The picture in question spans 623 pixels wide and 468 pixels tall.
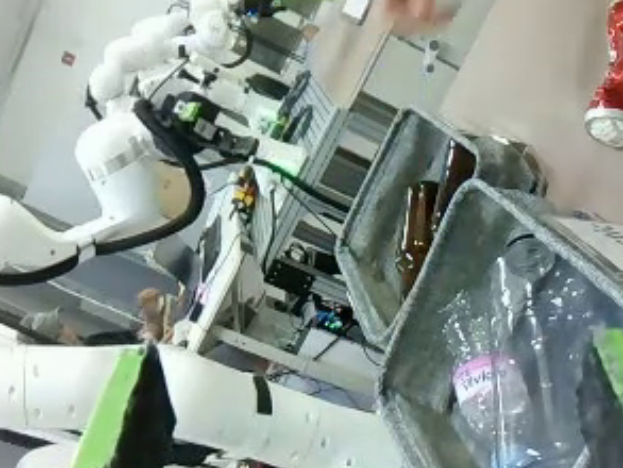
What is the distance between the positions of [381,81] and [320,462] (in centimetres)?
190.8

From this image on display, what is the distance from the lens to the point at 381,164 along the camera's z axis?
98.3 cm

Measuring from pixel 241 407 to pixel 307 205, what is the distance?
148.1cm

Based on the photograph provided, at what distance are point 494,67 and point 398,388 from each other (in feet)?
1.557

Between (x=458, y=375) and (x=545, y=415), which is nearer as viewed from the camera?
(x=545, y=415)

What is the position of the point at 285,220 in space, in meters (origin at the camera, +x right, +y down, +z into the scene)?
(-0.080, -0.042, 2.406)

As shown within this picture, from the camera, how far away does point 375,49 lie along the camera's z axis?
2383 mm

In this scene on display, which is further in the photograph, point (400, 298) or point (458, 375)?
point (400, 298)

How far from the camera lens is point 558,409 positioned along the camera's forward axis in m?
0.564

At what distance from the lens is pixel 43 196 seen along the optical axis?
554.3 centimetres

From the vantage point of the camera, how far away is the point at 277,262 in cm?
267.5

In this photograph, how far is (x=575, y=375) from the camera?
0.561 m

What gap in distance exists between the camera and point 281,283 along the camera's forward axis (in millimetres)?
2734

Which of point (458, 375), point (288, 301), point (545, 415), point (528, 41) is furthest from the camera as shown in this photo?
point (288, 301)

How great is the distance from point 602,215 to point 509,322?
0.407ft

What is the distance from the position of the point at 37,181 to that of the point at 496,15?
16.603 ft

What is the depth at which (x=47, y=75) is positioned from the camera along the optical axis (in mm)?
5443

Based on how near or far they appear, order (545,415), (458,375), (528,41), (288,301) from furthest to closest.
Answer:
1. (288,301)
2. (528,41)
3. (458,375)
4. (545,415)

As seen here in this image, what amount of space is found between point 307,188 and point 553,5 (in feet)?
5.366

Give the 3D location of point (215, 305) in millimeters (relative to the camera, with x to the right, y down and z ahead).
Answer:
(-291, 218, 2329)

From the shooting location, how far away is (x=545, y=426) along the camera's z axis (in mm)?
570

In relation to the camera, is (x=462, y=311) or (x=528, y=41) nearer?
(x=462, y=311)

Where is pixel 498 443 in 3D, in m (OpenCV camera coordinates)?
(0.151, 0.175, 0.607)
